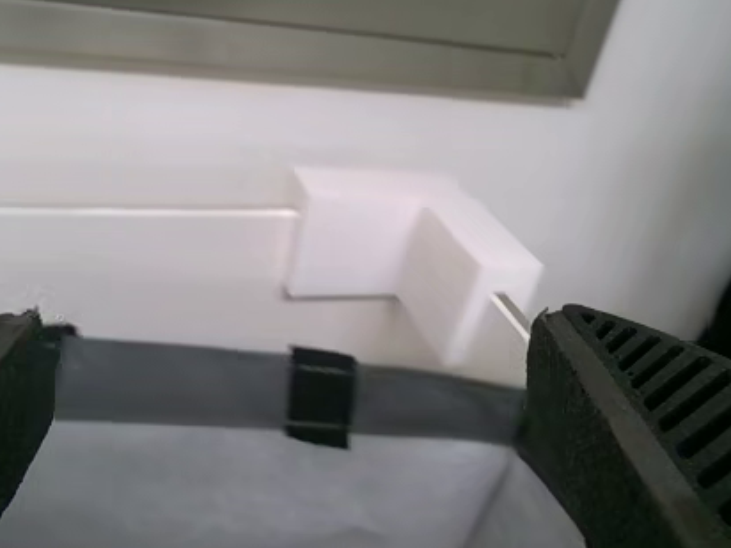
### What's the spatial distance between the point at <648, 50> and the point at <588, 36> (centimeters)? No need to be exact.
Around 8 cm

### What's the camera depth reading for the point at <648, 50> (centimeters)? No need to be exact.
Around 60 cm

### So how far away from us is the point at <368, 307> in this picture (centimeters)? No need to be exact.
Around 41 cm

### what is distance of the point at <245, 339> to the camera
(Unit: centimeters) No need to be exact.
Around 39 cm

